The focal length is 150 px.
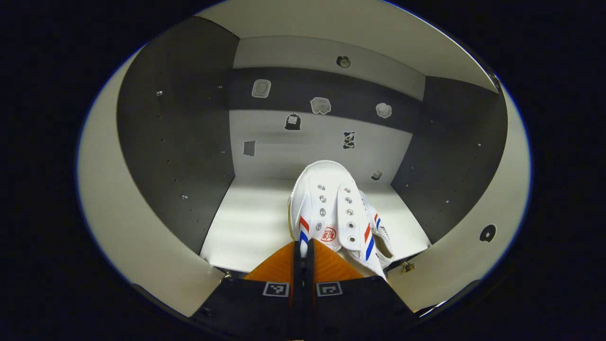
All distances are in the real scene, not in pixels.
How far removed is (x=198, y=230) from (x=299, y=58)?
0.417 metres

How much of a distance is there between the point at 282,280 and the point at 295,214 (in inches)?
3.46

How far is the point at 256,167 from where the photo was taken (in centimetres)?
37.7

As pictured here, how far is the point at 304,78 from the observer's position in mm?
261

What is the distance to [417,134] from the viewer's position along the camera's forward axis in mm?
322

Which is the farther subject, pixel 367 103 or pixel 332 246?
pixel 367 103

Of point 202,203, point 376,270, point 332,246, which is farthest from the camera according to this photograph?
point 202,203

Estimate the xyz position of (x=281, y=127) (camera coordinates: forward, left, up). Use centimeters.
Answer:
(32.3, 4.7, 11.2)

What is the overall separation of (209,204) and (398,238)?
38.5 cm

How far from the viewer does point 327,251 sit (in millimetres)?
110

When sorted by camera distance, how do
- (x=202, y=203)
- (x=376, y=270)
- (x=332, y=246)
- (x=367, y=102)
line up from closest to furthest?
(x=376, y=270) < (x=332, y=246) < (x=202, y=203) < (x=367, y=102)

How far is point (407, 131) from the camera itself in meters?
0.339

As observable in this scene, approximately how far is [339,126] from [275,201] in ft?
0.787

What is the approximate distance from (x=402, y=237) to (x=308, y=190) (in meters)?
0.255

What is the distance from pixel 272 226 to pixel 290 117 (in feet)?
0.839

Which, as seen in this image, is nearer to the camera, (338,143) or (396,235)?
(396,235)

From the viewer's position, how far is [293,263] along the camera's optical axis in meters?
0.093

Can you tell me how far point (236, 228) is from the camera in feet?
0.794

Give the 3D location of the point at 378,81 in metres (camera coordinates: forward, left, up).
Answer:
(0.263, -0.176, 0.240)

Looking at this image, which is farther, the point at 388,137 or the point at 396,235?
the point at 388,137

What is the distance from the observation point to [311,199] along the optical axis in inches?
6.37

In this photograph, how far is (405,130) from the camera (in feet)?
1.103

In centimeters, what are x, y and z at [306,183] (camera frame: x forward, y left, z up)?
(17.6, -0.3, -1.5)
